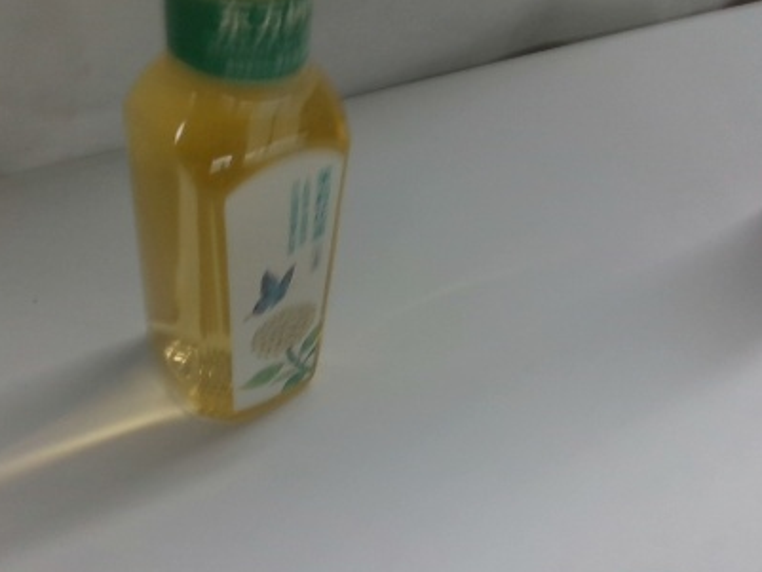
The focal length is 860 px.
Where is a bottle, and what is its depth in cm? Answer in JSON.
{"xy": [238, 139], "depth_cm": 24.4}
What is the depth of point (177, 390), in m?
0.344
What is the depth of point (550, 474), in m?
0.336
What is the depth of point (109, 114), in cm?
41.4
